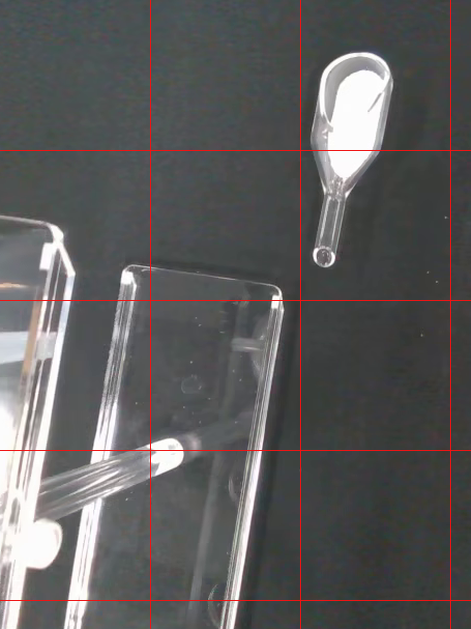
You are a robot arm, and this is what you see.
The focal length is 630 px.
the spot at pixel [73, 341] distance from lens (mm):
381
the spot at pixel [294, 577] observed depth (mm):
328
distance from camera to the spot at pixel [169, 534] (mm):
351
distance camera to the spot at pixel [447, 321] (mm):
309
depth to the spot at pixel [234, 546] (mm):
339
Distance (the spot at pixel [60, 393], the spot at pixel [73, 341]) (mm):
32
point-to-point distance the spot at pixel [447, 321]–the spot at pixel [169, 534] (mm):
188
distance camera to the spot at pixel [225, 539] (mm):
340
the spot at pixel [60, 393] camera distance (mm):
381
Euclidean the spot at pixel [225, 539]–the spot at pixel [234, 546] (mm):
6
